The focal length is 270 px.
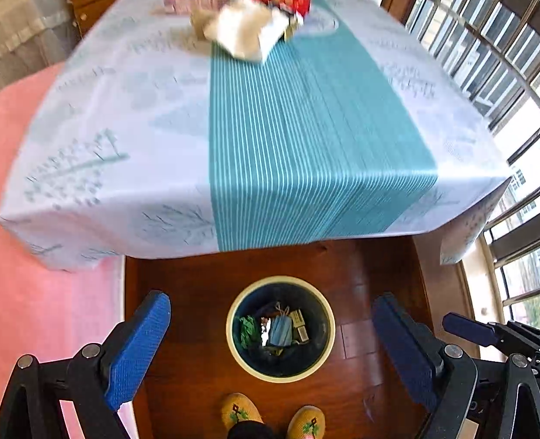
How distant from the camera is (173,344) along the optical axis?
73.3 cm

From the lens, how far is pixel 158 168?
21.1 cm

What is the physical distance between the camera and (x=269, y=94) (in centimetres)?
26.0

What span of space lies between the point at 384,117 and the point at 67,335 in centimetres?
52.2

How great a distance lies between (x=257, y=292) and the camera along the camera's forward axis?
623 millimetres

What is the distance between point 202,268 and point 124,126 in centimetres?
66.7

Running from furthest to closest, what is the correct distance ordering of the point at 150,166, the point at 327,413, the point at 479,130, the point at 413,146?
the point at 327,413 → the point at 479,130 → the point at 413,146 → the point at 150,166

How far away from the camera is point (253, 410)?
0.65 m

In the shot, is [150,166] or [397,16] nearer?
[150,166]

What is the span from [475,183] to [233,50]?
1.122ft

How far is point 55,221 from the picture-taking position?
0.657 ft

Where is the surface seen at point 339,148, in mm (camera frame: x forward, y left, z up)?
(237, -64, 66)

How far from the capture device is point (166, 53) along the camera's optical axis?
28.7 centimetres

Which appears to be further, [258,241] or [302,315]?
[302,315]

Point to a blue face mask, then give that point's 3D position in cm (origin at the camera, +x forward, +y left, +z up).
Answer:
[279,331], at (70.0, -2.8, -31.0)

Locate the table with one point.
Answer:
(128, 109)

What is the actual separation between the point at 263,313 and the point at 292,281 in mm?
190

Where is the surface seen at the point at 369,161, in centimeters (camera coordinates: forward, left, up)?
(23.5, -9.3, 5.4)

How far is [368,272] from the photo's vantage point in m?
0.89
